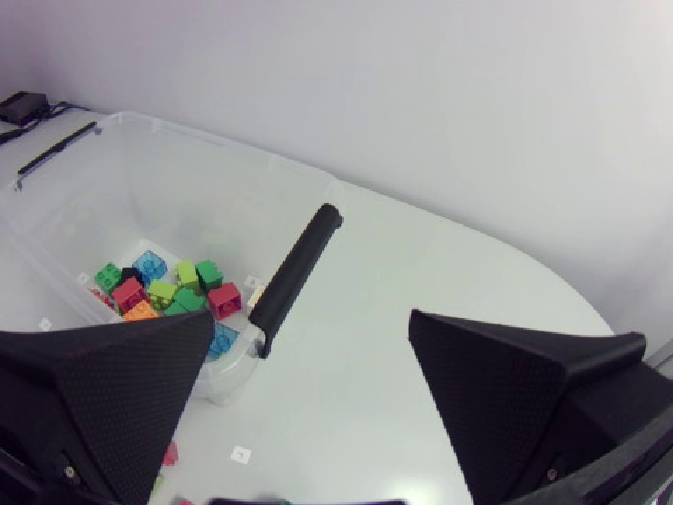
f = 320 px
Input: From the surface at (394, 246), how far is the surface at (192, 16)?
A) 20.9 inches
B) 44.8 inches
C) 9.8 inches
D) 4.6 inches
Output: A)
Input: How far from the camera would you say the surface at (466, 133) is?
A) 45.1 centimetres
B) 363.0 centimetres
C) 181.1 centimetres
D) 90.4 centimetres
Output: A)
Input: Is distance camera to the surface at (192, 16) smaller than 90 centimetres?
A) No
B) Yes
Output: B)
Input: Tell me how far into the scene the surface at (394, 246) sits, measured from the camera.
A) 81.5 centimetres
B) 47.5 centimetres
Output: B)
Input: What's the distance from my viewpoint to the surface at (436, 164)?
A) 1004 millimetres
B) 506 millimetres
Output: B)
